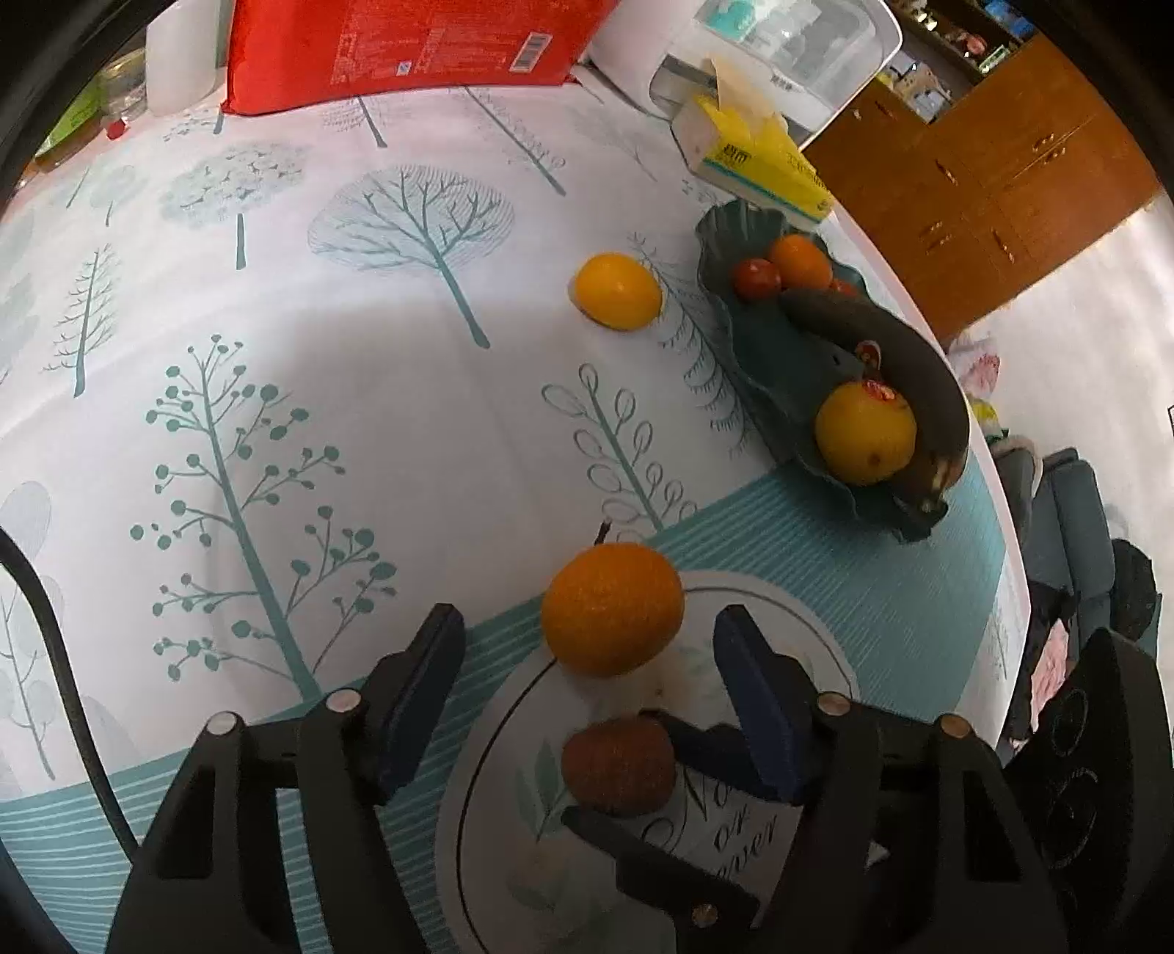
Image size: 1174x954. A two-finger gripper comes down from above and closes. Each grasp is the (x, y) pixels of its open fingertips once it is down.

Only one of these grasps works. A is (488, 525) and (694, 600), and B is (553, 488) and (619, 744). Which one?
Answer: A

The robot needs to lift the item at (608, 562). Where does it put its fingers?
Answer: [[477, 591], [680, 625]]

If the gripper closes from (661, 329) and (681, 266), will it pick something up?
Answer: No

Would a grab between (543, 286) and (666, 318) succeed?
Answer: Yes

